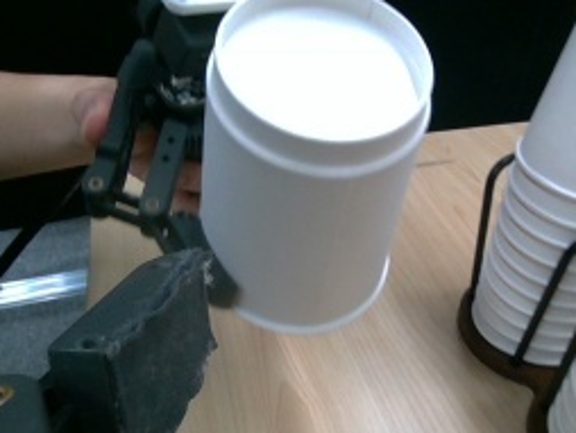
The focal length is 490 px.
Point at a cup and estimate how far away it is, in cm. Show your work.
Location: (311, 171)
Edges: (206, 129), (407, 184)
Size in pixels = √((407 − 206)² + (184 − 129)²) = 208 px
Actual size ≈ 6.3 cm
Distance from the camera = focal length × actual size / size in pixels = 490 × 6.3 / 208 = 14.8 cm
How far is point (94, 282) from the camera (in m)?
0.404
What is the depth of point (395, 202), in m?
0.160
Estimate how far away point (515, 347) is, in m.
0.339
